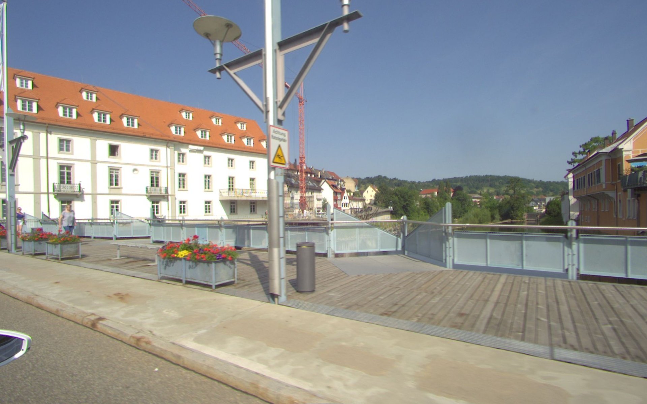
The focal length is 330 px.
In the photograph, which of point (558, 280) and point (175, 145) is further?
point (175, 145)

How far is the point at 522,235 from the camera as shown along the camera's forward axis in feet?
22.2

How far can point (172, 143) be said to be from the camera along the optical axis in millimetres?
43671

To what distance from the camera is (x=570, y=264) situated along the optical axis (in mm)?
6343

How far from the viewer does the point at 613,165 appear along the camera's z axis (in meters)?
37.0

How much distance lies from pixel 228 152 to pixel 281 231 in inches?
607

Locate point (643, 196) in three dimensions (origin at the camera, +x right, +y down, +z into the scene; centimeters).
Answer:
(2859, -99, 2964)

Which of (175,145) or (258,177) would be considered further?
(258,177)

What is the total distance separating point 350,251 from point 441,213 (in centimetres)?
277

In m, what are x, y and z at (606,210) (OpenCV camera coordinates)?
(35.54, 0.28, 41.60)

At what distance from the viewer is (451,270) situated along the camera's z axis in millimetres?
7461

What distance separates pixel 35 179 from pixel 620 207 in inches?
2441

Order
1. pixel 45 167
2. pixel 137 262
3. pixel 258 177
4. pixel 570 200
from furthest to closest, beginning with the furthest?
pixel 570 200
pixel 258 177
pixel 45 167
pixel 137 262

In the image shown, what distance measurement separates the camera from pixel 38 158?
3387 cm

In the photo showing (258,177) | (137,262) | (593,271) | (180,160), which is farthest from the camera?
(258,177)

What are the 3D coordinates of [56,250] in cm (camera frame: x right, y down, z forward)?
(-775, 118, 958)

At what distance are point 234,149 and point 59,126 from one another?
20.9 metres

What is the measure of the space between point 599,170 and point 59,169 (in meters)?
60.6

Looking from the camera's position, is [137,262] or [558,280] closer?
[558,280]

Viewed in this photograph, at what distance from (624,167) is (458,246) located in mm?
39334

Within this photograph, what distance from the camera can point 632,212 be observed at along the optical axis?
33.1m

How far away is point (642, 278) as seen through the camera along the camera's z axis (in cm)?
578

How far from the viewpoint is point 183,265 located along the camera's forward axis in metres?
6.18
